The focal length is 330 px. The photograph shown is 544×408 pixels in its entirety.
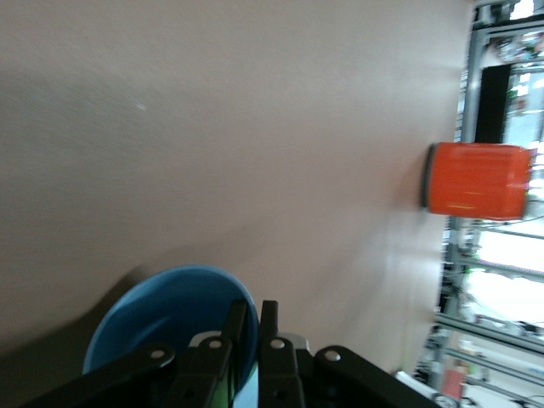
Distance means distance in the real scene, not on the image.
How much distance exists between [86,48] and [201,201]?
4.00 inches

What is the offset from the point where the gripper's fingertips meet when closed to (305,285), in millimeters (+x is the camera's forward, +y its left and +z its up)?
(187, -43, -20)

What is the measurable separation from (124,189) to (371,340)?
55.5 cm

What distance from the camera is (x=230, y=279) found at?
0.542 ft

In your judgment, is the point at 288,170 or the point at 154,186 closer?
the point at 154,186

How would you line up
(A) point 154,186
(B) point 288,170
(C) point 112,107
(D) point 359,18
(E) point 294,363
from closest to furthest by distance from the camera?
(E) point 294,363
(C) point 112,107
(A) point 154,186
(B) point 288,170
(D) point 359,18

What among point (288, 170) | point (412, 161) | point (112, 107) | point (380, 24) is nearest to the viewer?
point (112, 107)

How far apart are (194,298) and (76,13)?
14.4 centimetres

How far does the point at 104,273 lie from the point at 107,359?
40mm

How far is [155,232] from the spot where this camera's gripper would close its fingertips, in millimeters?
78

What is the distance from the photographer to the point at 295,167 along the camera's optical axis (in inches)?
11.88

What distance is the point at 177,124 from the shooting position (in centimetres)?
18.9

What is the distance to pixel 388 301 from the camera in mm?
670

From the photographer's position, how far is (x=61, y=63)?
13.5cm

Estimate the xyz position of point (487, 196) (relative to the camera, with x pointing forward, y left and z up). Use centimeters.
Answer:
(71.3, -46.4, 2.4)

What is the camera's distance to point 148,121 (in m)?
0.173

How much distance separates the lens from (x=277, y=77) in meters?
0.262

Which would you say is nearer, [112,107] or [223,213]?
[112,107]

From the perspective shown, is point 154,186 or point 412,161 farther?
point 412,161

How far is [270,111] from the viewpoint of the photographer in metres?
0.260

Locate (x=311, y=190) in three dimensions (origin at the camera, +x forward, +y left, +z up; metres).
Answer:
(0.334, -0.037, 0.017)

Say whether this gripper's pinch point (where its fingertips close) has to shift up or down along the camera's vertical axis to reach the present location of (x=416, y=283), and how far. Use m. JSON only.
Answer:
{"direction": "down", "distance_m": 0.147}

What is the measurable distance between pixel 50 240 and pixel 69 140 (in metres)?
0.044

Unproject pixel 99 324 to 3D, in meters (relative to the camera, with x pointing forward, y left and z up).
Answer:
(0.166, 0.089, -0.059)

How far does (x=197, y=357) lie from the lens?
0.357ft

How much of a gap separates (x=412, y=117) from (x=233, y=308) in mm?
596

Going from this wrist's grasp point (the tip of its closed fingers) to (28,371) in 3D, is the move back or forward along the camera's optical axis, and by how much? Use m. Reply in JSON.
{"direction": "back", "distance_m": 0.023}
